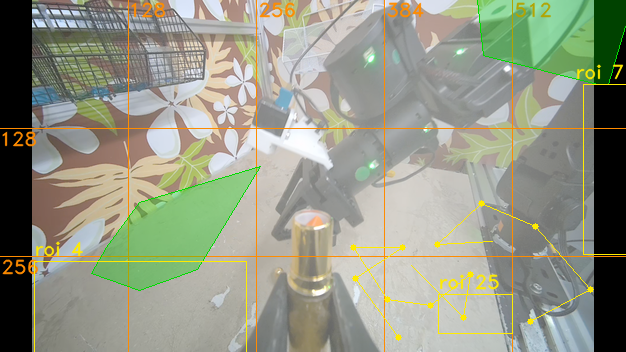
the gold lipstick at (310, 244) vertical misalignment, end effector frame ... 3.5cm up
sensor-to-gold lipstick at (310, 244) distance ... 7.0cm
